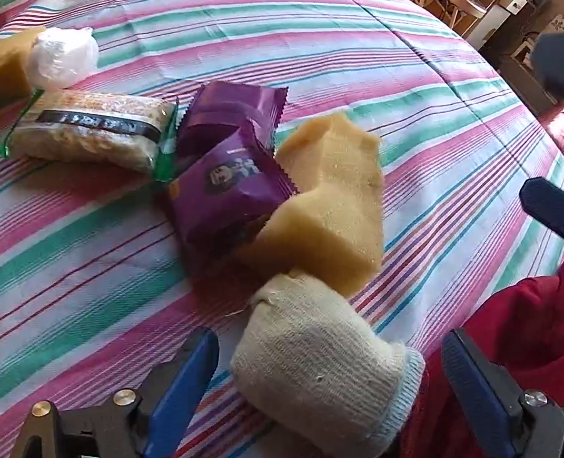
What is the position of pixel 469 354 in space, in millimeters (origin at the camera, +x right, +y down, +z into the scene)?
(59, 40, 85)

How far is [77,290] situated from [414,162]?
23.8 cm

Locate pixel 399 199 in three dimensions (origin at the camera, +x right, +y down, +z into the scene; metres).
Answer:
(0.080, -0.021, 0.210)

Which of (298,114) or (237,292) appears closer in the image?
(237,292)

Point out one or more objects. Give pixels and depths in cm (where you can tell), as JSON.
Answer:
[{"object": "yellow sponge", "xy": [332, 209], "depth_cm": 12.5}, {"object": "rolled cream sock", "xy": [326, 378], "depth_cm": 10.0}, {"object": "purple snack packet", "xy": [226, 183], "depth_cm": 13.3}, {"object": "clear wrapper", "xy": [89, 130]}, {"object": "red cloth", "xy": [532, 378], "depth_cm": 13.4}, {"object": "striped bedspread", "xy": [68, 273], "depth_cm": 13.0}]

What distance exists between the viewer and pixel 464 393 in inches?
3.18

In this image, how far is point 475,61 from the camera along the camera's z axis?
17.94 inches

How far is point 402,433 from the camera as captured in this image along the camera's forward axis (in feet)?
0.39

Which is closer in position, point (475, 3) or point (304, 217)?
point (304, 217)

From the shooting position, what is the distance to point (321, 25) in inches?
12.40

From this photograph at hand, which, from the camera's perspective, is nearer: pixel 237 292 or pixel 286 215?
pixel 286 215

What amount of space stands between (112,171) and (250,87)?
90 millimetres

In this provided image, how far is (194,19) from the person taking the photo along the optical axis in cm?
25.3

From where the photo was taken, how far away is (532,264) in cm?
22.8

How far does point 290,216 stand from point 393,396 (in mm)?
78

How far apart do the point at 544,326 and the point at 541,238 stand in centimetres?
14.5

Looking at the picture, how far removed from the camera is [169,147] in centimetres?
16.3

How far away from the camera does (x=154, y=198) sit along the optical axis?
162 mm
